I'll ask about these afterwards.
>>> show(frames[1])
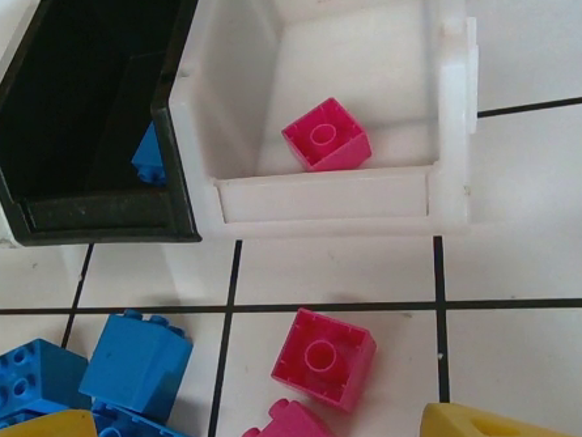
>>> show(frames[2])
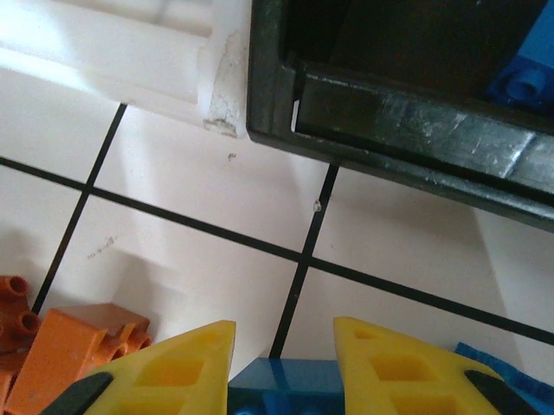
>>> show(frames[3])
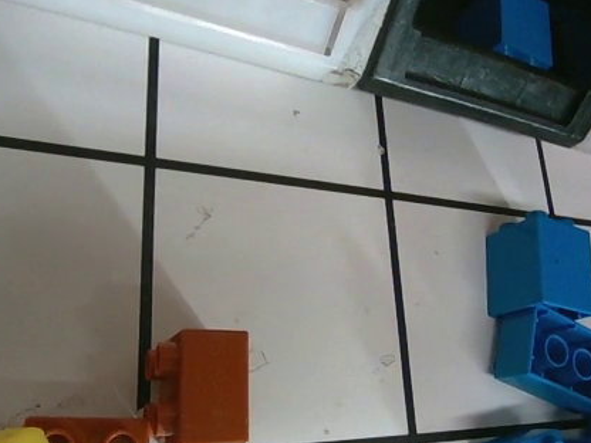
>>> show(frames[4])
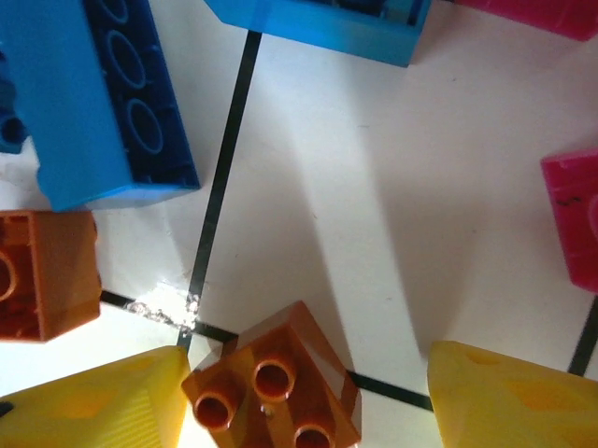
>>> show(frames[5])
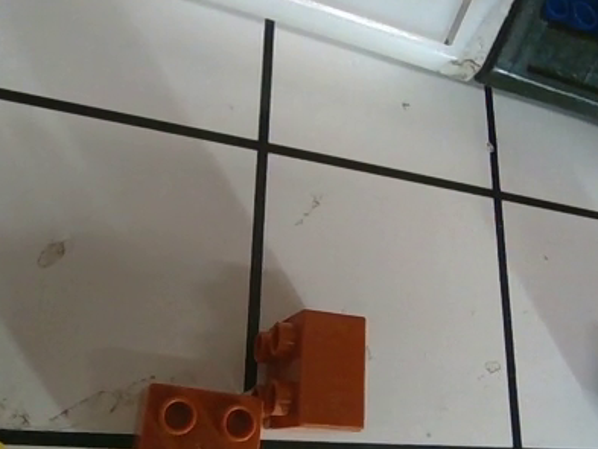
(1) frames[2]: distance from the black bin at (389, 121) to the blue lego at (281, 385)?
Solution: Approximately 76 millimeters
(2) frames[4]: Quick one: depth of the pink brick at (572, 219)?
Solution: Approximately 83 millimeters
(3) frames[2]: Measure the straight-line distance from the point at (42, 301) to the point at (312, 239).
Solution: Approximately 115 millimeters
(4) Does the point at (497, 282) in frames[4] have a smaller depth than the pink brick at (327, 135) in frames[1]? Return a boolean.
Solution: True
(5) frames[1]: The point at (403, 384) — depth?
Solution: Approximately 215 millimeters
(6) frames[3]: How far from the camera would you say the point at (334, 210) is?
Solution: Approximately 227 millimeters
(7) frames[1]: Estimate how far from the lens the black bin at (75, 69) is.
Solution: Approximately 324 millimeters
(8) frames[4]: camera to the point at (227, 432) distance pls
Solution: Approximately 84 millimeters
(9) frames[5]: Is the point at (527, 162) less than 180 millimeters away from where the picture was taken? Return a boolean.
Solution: False
